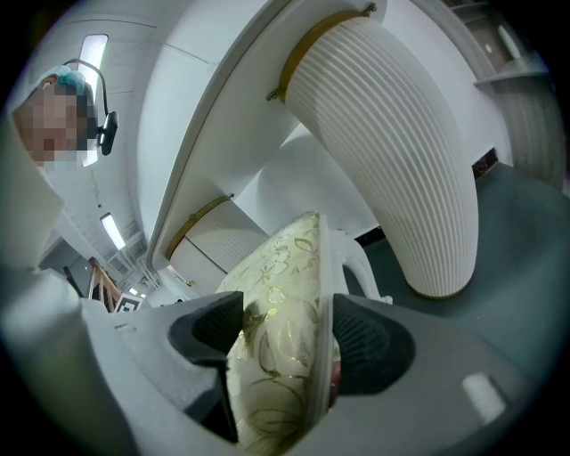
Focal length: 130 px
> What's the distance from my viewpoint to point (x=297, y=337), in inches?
approximately 2.6 inches
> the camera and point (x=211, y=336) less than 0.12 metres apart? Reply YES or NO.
YES
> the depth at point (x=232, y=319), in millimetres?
approximately 74 millimetres
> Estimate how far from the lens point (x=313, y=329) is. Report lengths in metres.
approximately 0.070 metres
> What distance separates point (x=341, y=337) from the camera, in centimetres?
approximately 6.6 centimetres
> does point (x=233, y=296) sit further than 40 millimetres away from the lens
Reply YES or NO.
YES
